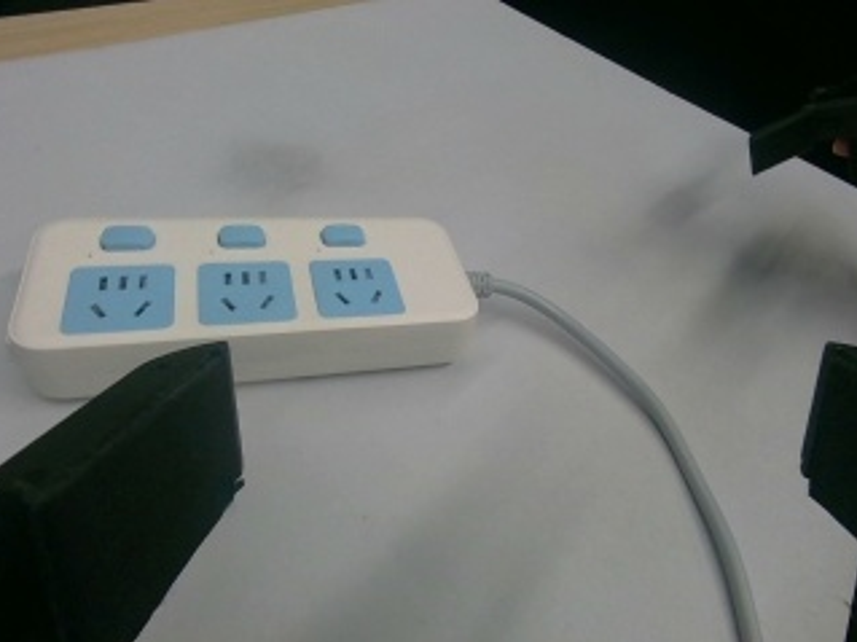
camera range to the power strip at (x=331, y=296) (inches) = 9
